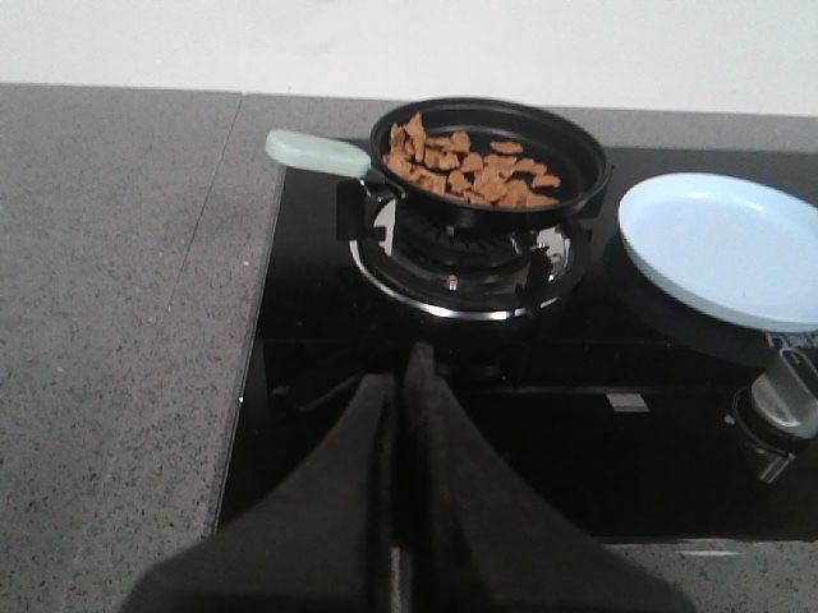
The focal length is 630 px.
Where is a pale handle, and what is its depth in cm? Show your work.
Location: (315, 151)
Edges: (266, 144), (371, 165)
Apparent size = sqrt((371 - 266)^2 + (165 - 144)^2) = 107 px
True size: about 6.4 cm
Distance = focal length * true size / apparent size = 630 * 6.4 / 107 = 37.7 cm
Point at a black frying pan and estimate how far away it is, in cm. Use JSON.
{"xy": [492, 167], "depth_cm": 43.5}
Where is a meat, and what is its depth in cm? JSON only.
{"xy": [465, 165], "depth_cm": 44.5}
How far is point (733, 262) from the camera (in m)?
0.487
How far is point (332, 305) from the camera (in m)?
0.424
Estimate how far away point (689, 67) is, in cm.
69.3
